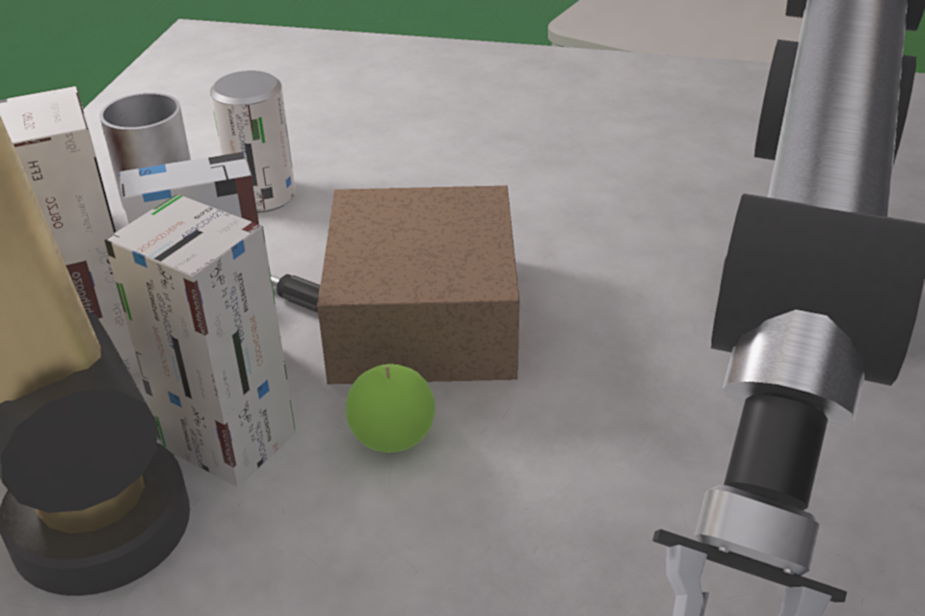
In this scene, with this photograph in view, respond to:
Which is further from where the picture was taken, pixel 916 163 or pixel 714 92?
pixel 714 92

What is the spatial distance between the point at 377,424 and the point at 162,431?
0.523 feet

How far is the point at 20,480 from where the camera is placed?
59.2 cm

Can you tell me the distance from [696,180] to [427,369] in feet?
1.305

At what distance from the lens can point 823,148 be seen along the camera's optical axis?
60.8cm

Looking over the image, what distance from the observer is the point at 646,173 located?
3.489ft

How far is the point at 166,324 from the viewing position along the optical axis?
0.667 meters

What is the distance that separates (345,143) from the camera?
1.121 metres

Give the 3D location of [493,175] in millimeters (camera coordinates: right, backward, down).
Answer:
(32, -1065, -135)

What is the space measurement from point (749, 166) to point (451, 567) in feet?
1.928

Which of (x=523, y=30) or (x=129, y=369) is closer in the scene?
(x=129, y=369)

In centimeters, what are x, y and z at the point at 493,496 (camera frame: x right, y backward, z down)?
(2.2, -72.5, 13.1)

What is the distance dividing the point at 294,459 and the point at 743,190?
0.539 m

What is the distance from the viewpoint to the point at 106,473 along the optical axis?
24.50 inches

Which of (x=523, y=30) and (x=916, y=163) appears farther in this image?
(x=523, y=30)

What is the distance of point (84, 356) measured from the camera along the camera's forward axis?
23.57 inches

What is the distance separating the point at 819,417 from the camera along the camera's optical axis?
0.541m
